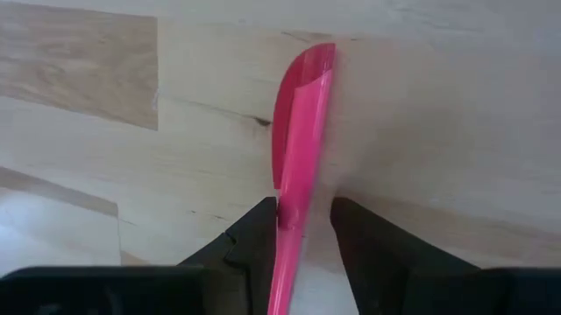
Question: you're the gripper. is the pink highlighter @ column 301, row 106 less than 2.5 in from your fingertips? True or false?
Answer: true

